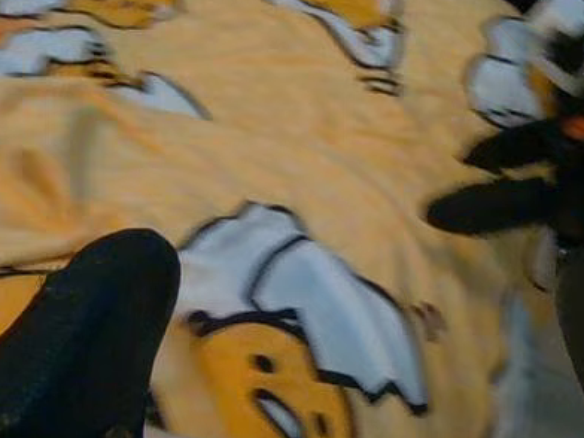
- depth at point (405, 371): 32 centimeters
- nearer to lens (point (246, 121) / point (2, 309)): point (2, 309)
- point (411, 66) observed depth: 54 centimeters
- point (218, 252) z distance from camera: 32 centimeters
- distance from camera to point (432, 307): 37 centimeters
